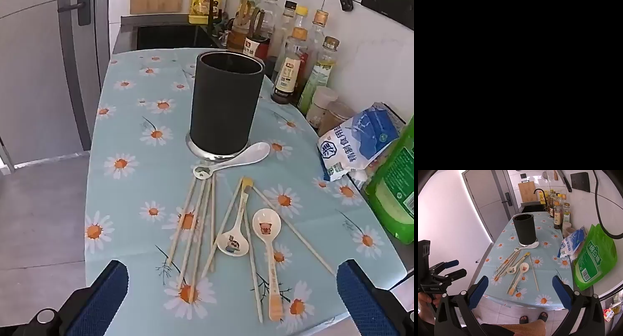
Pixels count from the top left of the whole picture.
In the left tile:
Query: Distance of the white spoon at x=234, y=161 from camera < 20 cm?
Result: no
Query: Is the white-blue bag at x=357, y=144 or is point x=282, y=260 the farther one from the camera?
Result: the white-blue bag at x=357, y=144
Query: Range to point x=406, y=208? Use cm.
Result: 32.9 cm
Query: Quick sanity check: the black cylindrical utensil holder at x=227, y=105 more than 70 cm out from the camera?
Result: no
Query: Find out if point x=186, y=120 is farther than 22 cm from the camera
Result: yes
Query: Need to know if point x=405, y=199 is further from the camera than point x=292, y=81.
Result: no
